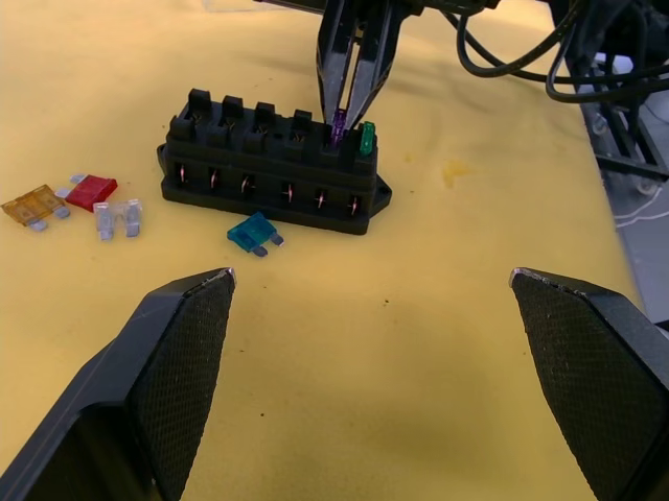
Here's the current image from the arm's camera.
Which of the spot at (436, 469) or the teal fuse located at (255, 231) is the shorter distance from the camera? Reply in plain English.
Between the teal fuse located at (255, 231) and the spot at (436, 469), the nearer to the camera turns out to be the spot at (436, 469).

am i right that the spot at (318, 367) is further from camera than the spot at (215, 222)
No

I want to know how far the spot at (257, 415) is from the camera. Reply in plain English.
The photo places the spot at (257, 415) at a depth of 12.9 cm.

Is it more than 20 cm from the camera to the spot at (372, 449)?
No

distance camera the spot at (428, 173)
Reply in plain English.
The estimated depth of the spot at (428, 173) from the camera is 22.3 cm.

